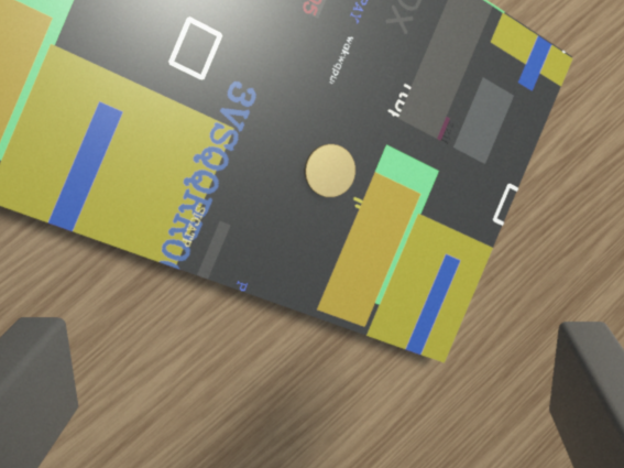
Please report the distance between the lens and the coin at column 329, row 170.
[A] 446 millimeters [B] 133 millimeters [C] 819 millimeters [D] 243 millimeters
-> [D]
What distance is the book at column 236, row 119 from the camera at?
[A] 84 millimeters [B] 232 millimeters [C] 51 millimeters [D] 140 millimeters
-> [B]
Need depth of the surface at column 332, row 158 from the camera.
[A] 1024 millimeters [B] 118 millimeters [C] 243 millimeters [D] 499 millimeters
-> [C]
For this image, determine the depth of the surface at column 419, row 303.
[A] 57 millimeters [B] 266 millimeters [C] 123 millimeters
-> [B]
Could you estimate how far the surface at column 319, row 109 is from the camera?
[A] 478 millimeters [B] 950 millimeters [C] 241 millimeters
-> [C]
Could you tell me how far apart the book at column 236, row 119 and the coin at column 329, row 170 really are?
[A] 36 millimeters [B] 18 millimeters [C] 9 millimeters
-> [A]
